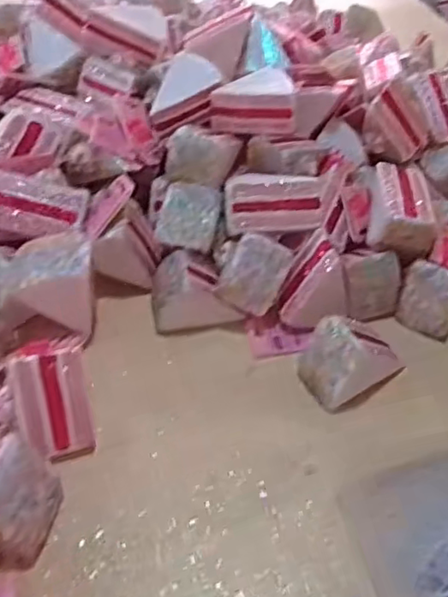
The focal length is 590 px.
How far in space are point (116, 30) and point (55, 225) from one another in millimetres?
248

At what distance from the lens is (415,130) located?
2.121 ft

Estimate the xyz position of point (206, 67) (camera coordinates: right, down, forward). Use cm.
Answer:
(-1.9, -24.2, 59.7)

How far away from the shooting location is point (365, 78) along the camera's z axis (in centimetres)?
76.4

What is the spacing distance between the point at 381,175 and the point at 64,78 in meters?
0.380

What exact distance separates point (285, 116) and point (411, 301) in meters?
0.233

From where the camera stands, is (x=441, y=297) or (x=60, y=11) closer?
(x=441, y=297)

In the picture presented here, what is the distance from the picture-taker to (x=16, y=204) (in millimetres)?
553

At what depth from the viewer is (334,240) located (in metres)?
0.590

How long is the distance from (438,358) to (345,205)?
199mm

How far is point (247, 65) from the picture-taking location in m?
0.666

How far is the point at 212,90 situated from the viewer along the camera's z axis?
0.589m

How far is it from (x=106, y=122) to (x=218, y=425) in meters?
0.317

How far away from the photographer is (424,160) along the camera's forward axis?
67.8 centimetres

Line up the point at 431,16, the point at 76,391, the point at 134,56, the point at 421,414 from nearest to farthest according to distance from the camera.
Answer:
the point at 76,391 → the point at 421,414 → the point at 134,56 → the point at 431,16

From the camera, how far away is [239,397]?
0.543 meters

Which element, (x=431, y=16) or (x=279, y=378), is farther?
(x=431, y=16)

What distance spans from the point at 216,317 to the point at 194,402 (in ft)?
0.261

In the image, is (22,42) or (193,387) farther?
(22,42)

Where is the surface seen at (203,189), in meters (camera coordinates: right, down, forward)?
(-0.020, -0.105, 0.565)

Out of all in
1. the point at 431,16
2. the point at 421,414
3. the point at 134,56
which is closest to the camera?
the point at 421,414

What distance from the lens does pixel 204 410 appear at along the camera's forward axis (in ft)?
1.780

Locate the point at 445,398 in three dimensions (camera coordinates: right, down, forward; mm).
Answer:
(236, 107, 624)
